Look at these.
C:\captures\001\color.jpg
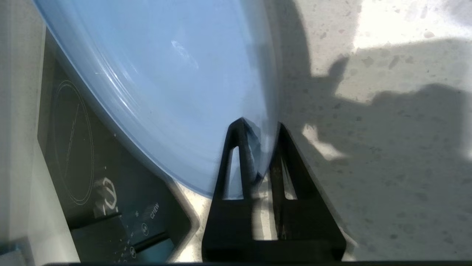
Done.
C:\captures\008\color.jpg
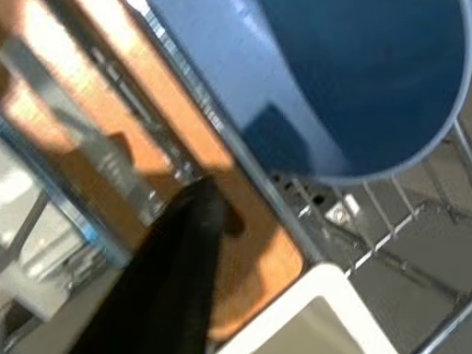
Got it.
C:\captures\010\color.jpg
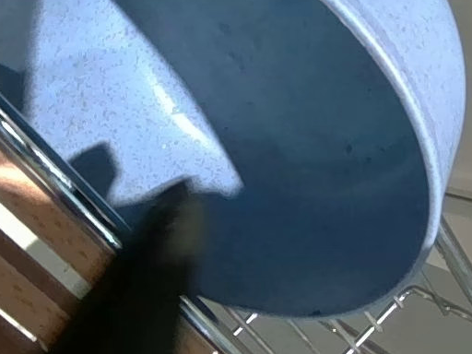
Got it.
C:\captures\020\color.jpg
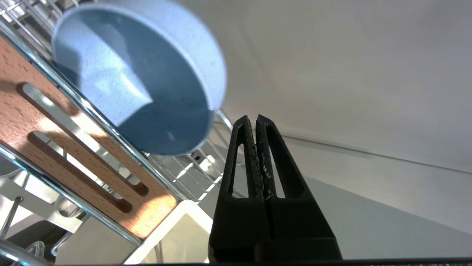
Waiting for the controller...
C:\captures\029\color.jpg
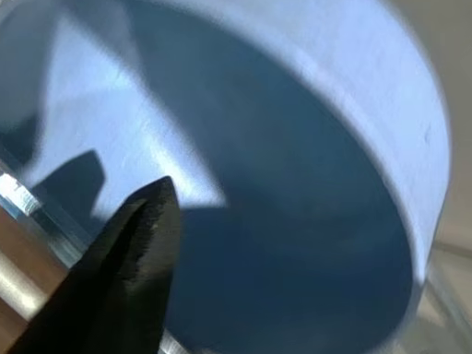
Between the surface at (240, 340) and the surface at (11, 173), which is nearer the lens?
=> the surface at (11, 173)
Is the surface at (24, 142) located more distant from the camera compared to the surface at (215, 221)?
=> no
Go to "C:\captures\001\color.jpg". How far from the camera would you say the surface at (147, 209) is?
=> roughly 0.233 meters
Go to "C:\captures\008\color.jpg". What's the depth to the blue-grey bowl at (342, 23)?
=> roughly 0.213 meters
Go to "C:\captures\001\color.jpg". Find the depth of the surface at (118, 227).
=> roughly 0.273 meters
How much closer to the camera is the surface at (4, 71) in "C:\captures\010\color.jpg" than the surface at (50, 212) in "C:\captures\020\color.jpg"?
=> 0.055 meters
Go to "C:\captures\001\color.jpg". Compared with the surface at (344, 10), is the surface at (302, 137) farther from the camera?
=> yes
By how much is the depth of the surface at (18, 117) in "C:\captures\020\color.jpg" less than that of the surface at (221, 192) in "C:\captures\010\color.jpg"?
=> 0.058 meters
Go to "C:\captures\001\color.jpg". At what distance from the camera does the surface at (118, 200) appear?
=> roughly 0.266 meters
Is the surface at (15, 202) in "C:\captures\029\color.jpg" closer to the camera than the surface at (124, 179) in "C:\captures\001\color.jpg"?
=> yes
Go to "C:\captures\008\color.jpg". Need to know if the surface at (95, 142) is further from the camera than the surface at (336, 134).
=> no
